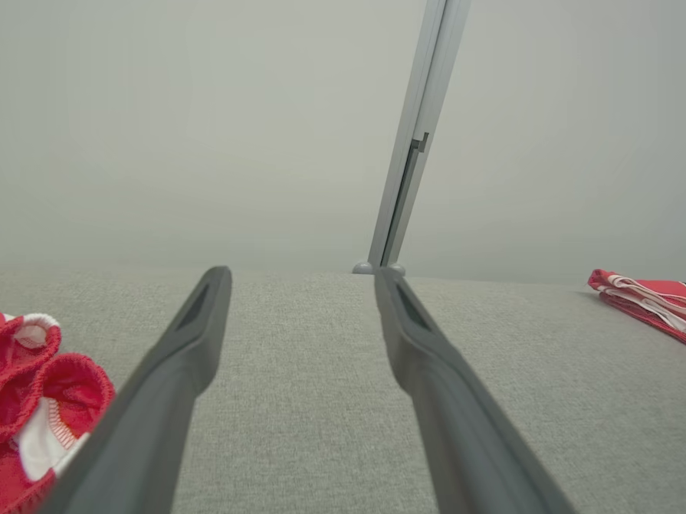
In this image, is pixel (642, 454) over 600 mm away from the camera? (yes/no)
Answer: No.
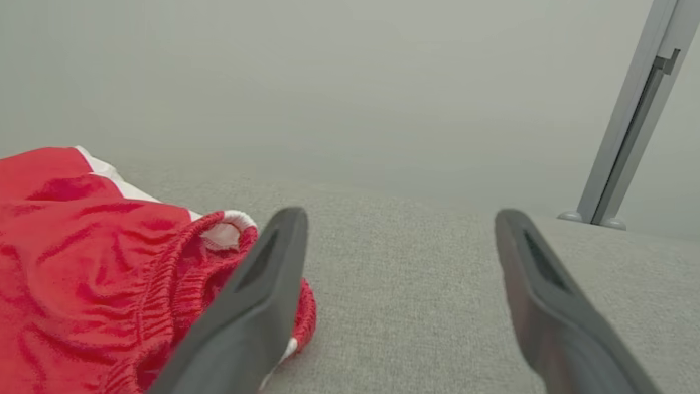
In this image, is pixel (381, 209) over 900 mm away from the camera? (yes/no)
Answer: No.
